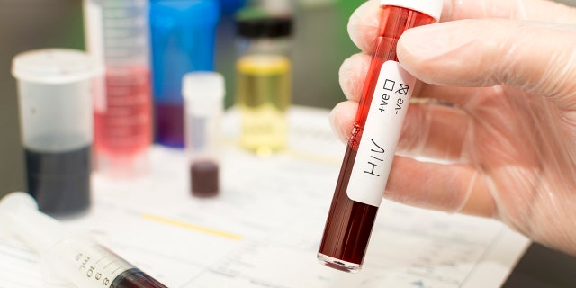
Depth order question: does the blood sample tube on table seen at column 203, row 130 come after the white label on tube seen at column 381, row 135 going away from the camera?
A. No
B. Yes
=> B
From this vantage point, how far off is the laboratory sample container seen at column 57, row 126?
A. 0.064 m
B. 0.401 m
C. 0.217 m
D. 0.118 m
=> B
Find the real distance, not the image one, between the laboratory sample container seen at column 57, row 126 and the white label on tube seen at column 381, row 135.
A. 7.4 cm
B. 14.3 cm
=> B
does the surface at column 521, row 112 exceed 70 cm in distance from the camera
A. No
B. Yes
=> A
